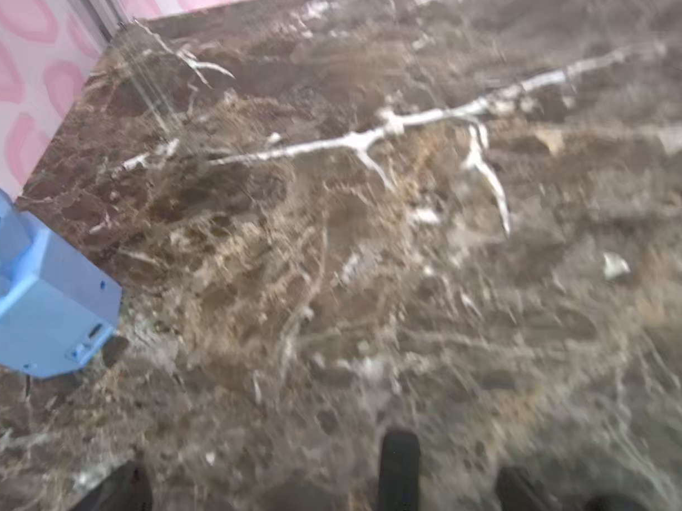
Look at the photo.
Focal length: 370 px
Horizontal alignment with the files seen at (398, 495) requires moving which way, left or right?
right
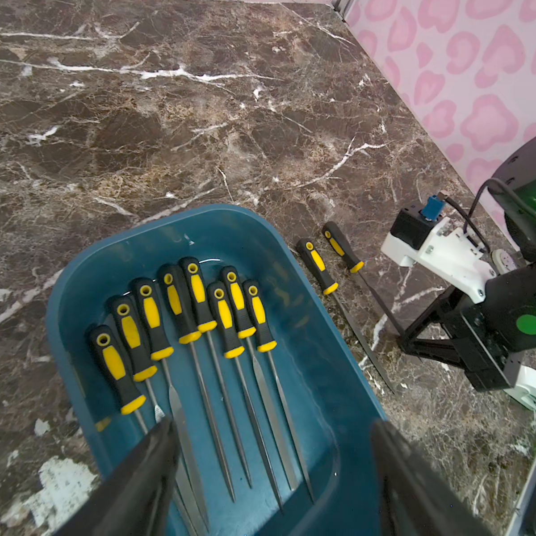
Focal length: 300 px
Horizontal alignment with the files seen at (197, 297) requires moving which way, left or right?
left
